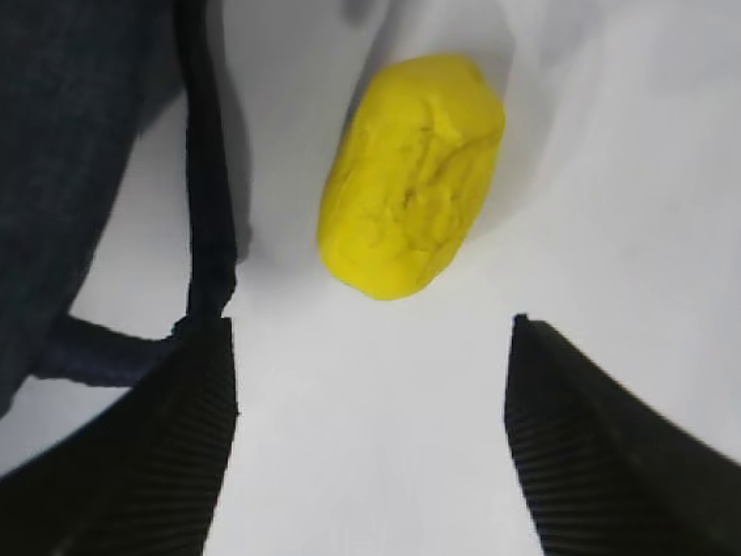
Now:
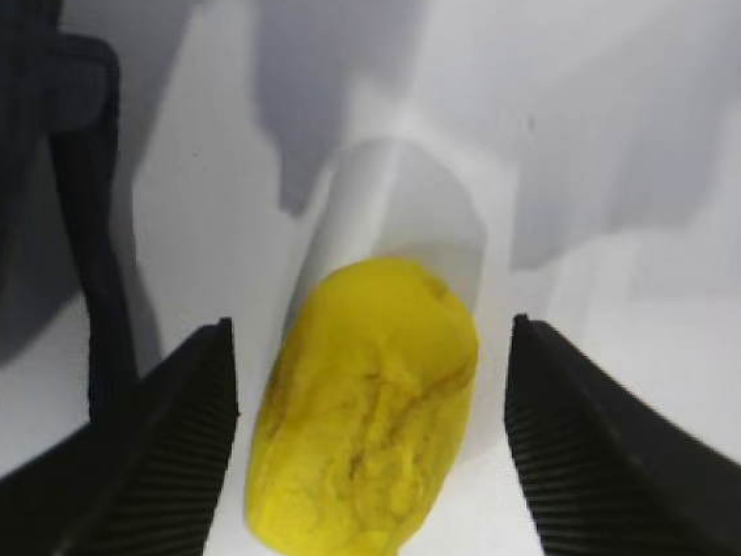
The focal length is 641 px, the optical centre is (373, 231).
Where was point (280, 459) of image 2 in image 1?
[352, 192]
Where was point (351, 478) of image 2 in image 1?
[405, 206]
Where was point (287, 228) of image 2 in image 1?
[351, 40]
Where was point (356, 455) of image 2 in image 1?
[410, 189]
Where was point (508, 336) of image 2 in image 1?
[528, 130]
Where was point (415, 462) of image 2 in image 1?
[453, 199]
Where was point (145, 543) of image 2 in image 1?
on the gripper
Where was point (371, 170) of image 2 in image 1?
out of view
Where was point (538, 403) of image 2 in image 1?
on the gripper
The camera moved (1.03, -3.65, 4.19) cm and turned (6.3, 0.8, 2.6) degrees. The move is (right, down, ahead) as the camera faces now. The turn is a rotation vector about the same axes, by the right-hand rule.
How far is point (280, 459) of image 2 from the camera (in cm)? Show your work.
Same point in image 1: (352, 192)
Lens distortion: small
Without the rotation = (352, 192) rotated by (-6.3, -0.8, -2.6) degrees = (343, 264)
Shift in y = 264 - 459 = -195 px
Pixels from centre = 264 - 231 = 33 px
Depth = (focal length * move down - pixels from centre * move ahead) / shift = (641 * (-3.65) - 33 * 4.19) / (-195) = (-2339.65 - 138.27) / (-195) = -2477.92 / (-195) = 12.7 cm
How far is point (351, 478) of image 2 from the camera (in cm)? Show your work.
Same point in image 1: (405, 206)
Lens distortion: small
Without the rotation = (405, 206) rotated by (-6.3, -0.8, -2.6) degrees = (397, 275)
Shift in y = 275 - 478 = -203 px
Pixels from centre = 275 - 231 = 44 px
Depth = (focal length * move down - pixels from centre * move ahead) / shift = (641 * (-3.65) - 44 * 4.19) / (-203) = (-2339.65 - 184.36) / (-203) = -2524.01 / (-203) = 12.4 cm
